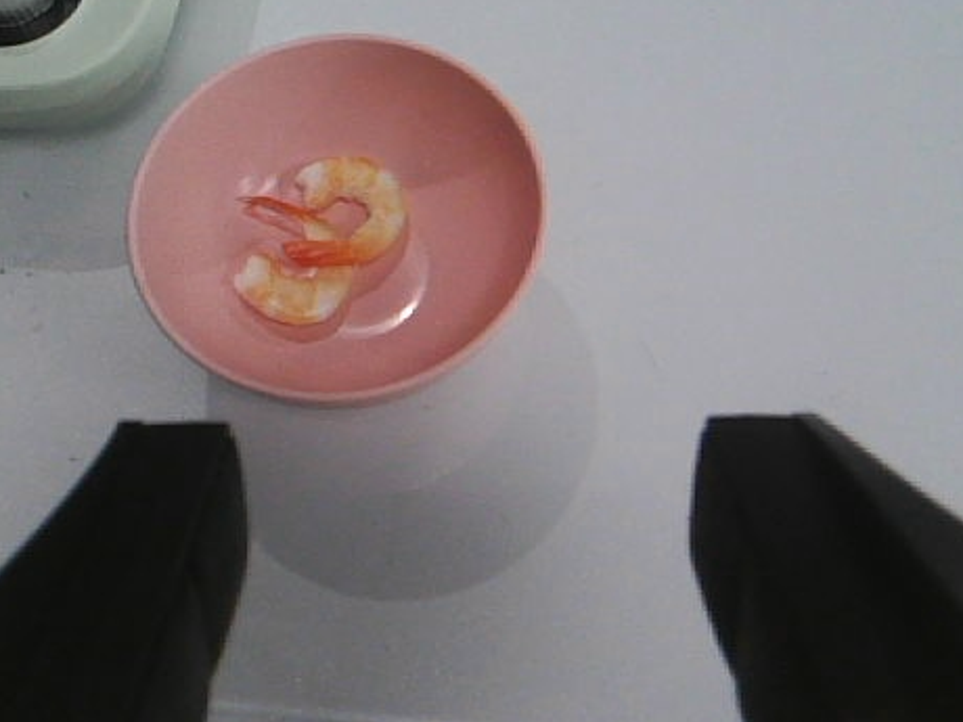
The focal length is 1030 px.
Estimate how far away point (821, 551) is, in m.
0.089
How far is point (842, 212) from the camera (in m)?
0.390
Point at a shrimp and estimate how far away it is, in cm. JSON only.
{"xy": [333, 178], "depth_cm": 37.7}
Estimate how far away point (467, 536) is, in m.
0.335
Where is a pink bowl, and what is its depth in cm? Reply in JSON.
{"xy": [394, 103], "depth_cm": 37.1}
